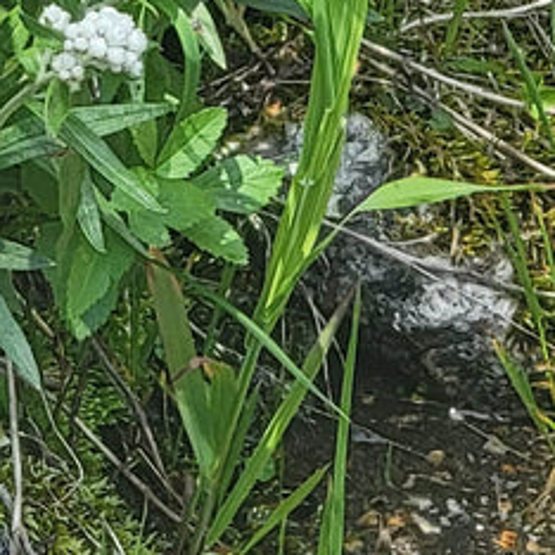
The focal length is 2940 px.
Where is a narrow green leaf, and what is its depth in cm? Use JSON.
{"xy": [183, 364], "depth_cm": 95.8}
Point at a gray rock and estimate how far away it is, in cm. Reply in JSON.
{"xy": [411, 281], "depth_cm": 109.5}
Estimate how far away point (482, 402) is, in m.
1.094
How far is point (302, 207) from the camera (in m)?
0.929
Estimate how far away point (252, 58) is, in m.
1.130
